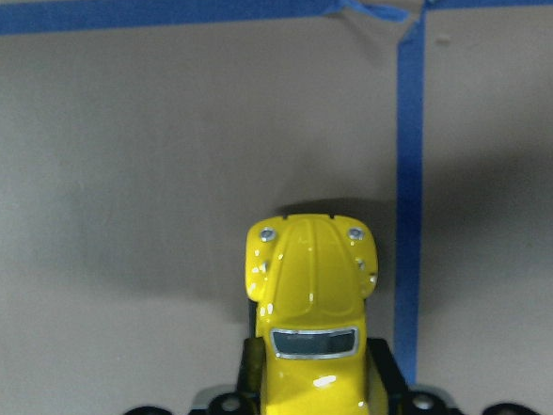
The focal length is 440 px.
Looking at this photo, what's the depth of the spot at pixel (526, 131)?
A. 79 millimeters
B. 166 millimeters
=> B
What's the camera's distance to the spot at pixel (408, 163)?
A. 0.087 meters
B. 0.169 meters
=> B
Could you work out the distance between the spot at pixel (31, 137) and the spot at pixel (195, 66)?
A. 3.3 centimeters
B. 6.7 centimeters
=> B
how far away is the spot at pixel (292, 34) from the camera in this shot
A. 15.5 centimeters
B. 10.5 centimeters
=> A
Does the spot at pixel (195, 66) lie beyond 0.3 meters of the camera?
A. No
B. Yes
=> A
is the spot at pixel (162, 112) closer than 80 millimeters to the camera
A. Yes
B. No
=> B
